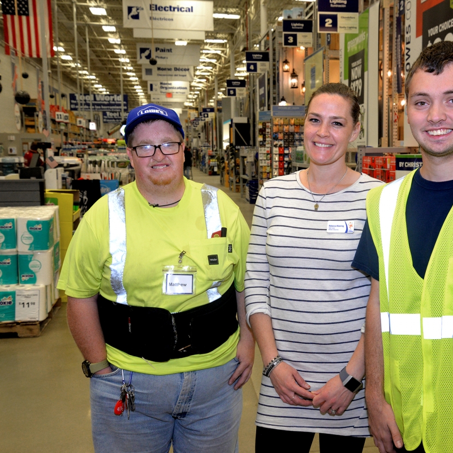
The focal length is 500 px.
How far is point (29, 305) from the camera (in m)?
4.441
